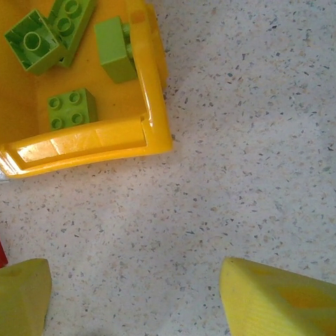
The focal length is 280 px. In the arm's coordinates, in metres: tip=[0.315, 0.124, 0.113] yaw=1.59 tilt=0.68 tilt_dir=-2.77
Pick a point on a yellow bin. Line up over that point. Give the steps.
Yellow bin: pixel (80, 140)
Going straight down, the gripper lands at: (174, 243)
Offset right in the image ≈ -0.050 m
Offset up in the image ≈ 0.066 m
Image right, in the arm's axes = (cos(yaw), sin(yaw)) = (cos(1.59), sin(1.59)) = (-0.019, 1.000)
Image up, in the arm's axes = (-sin(yaw), cos(yaw)) = (-1.000, -0.019)
Move = offset right × image right + offset up × image up = -0.050 × (-0.019, 1.000) + 0.066 × (-1.000, -0.019) = (-0.065, -0.051) m
Goal = tip + move = (0.315, 0.124) + (-0.065, -0.051) = (0.250, 0.073) m
Length of the move = √((-0.065)² + (-0.051)²) = 0.083 m
Lined up before moving (within 0.02 m)? 0.083 ≥ 0.02, so no
